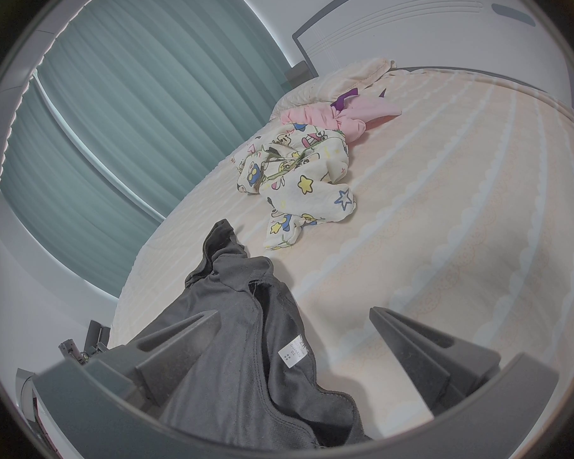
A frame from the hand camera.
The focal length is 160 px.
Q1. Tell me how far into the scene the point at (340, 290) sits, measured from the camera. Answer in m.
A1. Approx. 0.156 m.

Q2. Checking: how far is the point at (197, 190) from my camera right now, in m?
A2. Approx. 0.898 m.

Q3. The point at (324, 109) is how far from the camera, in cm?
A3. Approx. 30.2 cm.

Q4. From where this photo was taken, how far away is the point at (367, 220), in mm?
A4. Approx. 185 mm.

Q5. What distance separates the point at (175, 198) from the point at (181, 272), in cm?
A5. Approx. 129.8 cm.

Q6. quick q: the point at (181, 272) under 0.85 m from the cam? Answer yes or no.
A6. Yes.

